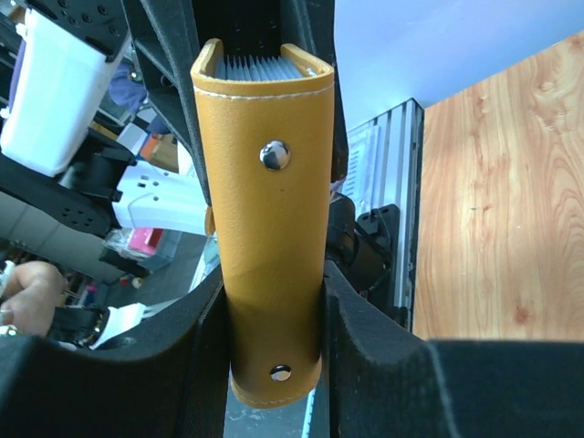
Judging from the image, how far is point (507, 95) from point (341, 392)?
[a] 53.1 cm
[b] 123.1 cm
[c] 187.5 cm
[d] 80.9 cm
a
Let me check the distance from point (77, 248) to point (171, 283).
[a] 64.3 cm
[b] 143.3 cm
[c] 214.1 cm
[d] 96.0 cm
b
What's the camera depth reading for point (524, 217)?
[a] 85.1 cm
[b] 40.0 cm
[c] 181.0 cm
[d] 18.8 cm
b
